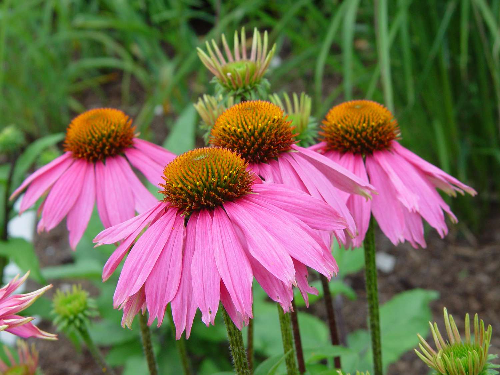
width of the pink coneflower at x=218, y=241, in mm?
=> 85 mm
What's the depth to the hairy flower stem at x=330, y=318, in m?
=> 0.366 m
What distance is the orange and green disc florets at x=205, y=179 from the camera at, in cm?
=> 26.9 cm
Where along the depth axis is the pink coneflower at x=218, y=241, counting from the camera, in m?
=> 0.257 m
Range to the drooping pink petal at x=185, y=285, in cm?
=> 25.6 cm
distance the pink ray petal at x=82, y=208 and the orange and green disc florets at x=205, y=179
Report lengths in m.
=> 0.090 m
